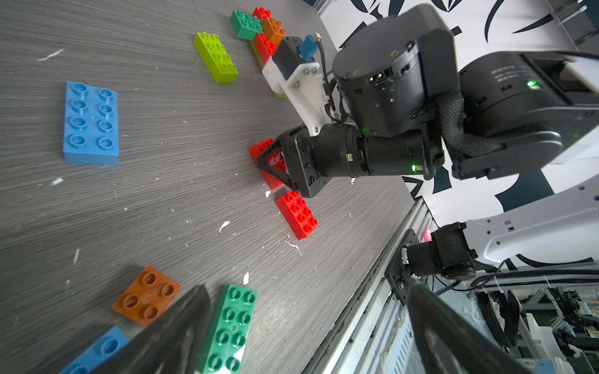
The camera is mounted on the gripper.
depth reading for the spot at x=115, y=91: 21.5 centimetres.
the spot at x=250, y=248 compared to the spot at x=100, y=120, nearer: The spot at x=100, y=120.
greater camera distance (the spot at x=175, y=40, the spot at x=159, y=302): The spot at x=175, y=40.
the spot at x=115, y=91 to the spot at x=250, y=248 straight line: 21.0 centimetres.
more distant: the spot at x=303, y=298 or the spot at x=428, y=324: The spot at x=303, y=298.
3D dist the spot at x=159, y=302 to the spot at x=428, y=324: 18.3 centimetres.
